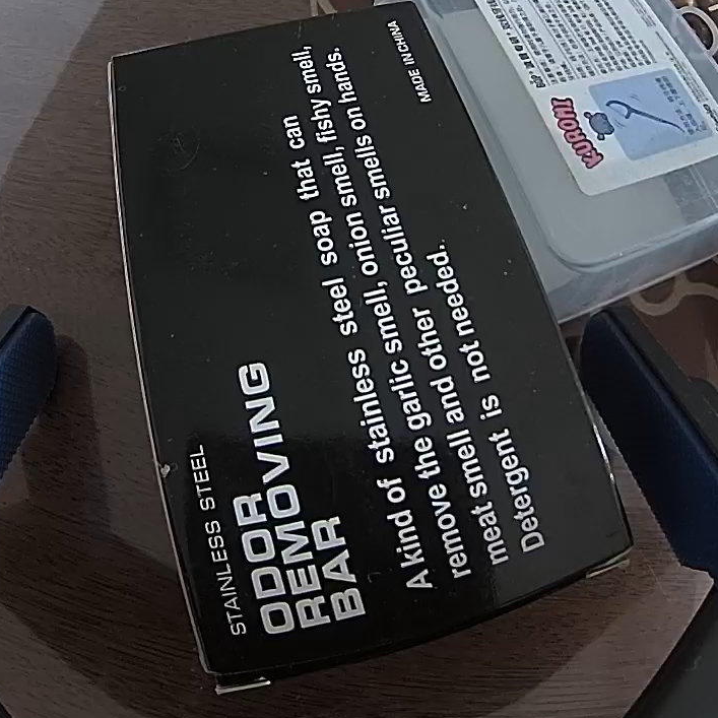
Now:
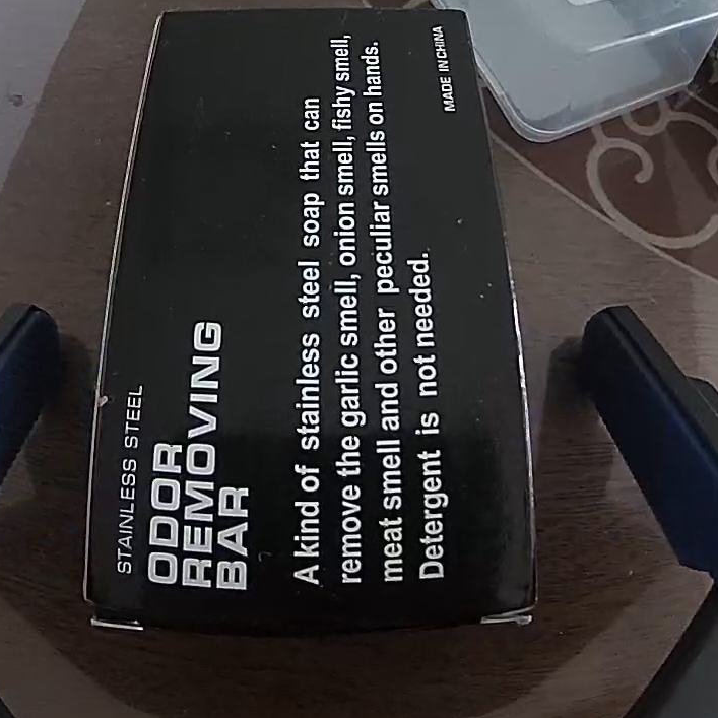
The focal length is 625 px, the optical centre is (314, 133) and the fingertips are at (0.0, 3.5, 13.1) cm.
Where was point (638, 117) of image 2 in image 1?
[647, 295]
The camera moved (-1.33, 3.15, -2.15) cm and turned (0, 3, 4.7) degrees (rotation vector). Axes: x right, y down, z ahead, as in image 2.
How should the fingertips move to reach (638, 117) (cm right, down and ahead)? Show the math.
In image 1: (647, 295)
Lens distortion: too large to triangulate
Depth ≈ 14.0 cm
Right of the camera ≈ 8.0 cm
Down from the camera ≈ -0.4 cm
From the fingertips = (right, down, depth) - fingertips = (8.0, -0.4, 14.0) - (0.0, 3.5, 13.1) = (8.0, -3.9, 0.9) cm
Between the fingers? no
